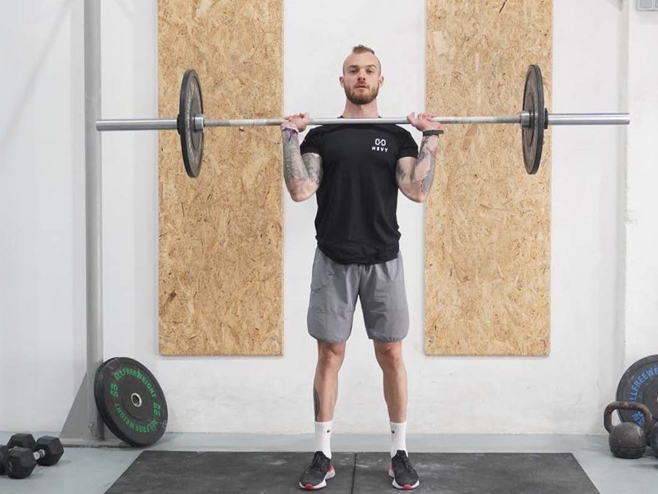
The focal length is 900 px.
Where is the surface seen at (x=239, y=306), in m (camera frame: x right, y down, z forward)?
(-0.38, 0.25, 3.82)

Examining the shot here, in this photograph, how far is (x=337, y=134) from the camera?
10.2 ft

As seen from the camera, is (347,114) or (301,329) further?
(301,329)

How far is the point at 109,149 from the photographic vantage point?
12.6 ft

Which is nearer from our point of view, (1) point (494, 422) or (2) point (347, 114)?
(2) point (347, 114)

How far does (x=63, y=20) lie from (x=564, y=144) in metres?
2.18

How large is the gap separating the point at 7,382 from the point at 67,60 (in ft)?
4.62

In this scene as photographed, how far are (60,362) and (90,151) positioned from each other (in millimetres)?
942

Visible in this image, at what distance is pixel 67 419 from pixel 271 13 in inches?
73.6

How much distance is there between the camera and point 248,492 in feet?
9.82

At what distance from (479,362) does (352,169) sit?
1192 mm

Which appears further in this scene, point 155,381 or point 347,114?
point 155,381

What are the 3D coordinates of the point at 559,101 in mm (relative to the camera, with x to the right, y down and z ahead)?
(961, -605, 3737)

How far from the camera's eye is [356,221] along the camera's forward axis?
3063 millimetres

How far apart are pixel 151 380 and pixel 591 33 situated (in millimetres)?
2331

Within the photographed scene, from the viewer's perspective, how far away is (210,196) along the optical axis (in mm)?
3812

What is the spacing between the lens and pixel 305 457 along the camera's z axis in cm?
342

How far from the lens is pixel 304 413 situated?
383 centimetres

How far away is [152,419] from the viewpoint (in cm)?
366

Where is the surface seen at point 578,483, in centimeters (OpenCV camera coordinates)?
(85, 81, 306)

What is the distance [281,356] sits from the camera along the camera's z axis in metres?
3.84
